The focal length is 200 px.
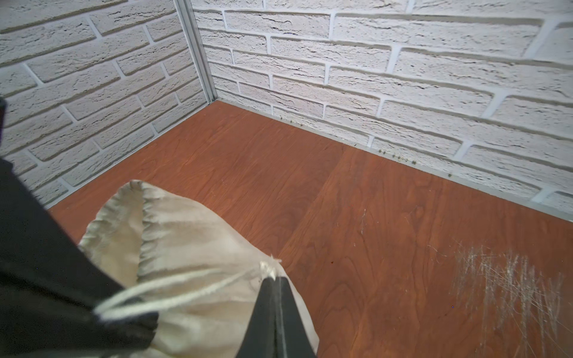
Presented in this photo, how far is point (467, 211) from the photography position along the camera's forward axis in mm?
376

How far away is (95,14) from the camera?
0.475 m

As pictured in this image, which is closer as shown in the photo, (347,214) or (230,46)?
(347,214)

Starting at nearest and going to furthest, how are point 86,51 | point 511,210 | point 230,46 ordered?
1. point 511,210
2. point 86,51
3. point 230,46

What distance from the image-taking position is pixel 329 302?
299 millimetres

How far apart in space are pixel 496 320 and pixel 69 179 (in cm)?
91.3

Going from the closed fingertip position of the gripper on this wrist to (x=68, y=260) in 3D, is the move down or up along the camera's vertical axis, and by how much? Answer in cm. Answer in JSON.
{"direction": "up", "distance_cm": 2.8}

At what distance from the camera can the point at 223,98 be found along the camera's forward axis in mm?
794

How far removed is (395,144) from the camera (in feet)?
1.611

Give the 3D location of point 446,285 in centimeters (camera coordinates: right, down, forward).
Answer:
(25.6, 15.2, 30.0)

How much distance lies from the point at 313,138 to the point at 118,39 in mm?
565

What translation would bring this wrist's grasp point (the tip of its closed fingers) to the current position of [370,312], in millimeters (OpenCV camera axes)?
(133, 131, 191)

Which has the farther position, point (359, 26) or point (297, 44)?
point (297, 44)

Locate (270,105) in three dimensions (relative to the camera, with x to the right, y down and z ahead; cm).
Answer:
(-1.9, -21.6, 66.3)

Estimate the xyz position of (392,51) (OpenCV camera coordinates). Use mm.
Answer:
(225, -224, 388)

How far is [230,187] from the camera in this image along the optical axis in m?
0.462

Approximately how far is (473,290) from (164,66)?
87.1 centimetres

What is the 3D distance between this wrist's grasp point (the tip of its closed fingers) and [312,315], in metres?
0.243

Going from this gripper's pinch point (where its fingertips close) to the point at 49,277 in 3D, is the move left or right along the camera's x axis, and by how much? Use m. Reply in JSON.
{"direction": "left", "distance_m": 0.058}

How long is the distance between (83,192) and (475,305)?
79.4 cm

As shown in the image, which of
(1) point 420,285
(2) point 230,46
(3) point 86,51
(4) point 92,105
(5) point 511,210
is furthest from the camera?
(2) point 230,46

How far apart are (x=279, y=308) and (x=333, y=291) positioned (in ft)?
0.900

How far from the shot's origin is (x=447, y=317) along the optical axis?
0.275m

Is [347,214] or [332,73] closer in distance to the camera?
[347,214]

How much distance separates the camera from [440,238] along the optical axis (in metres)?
0.348

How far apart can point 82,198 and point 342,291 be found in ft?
1.964

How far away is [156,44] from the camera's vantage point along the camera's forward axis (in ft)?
1.960
